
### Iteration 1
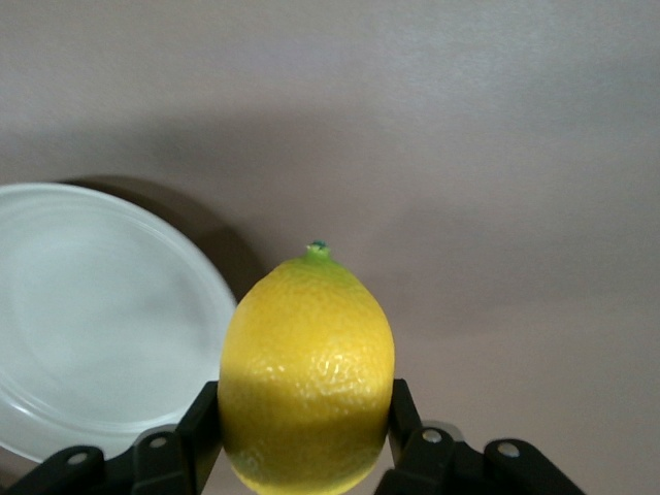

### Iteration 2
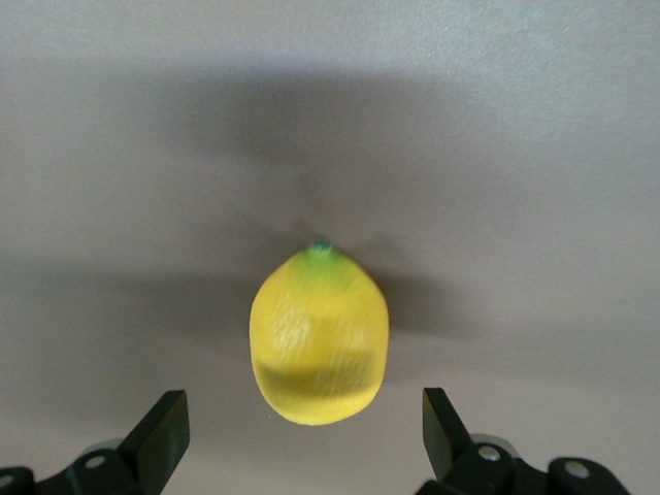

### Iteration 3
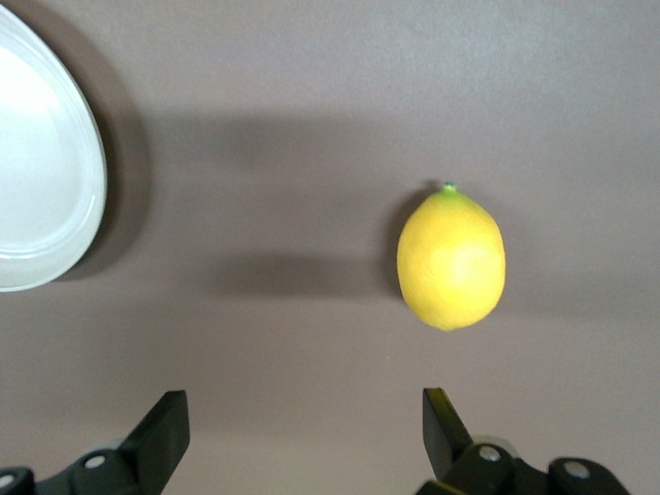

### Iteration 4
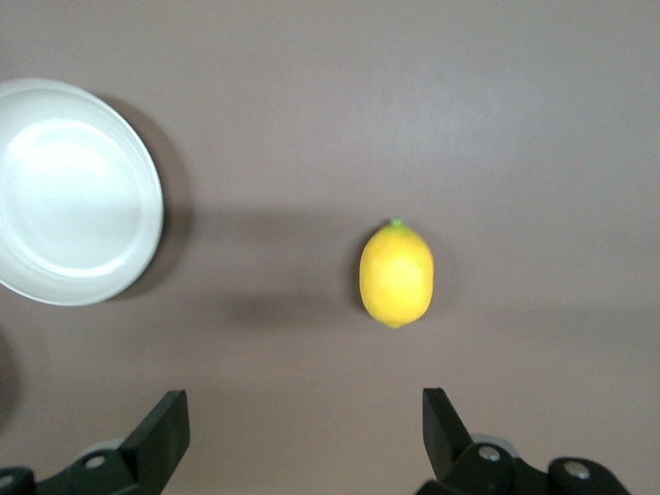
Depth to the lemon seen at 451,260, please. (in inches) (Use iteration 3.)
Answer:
It's 8.4 inches away.
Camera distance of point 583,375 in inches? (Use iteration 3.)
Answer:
Looks like 12.1 inches.
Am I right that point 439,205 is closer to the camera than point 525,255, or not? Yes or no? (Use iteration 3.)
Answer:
Yes
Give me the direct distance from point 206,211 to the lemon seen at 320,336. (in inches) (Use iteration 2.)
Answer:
Straight line: 3.4 inches.
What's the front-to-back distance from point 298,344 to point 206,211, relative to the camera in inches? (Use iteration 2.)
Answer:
That's about 1.7 inches.
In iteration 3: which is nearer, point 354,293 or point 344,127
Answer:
Point 344,127.
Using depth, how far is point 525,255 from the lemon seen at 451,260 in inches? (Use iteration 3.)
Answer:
Best guess: 3.7 inches.
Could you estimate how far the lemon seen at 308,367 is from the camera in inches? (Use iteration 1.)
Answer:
Looks like 4.8 inches.
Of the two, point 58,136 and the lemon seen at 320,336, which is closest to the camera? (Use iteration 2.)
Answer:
Should be the lemon seen at 320,336.
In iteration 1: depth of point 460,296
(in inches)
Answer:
Estimated at 9.9 inches.
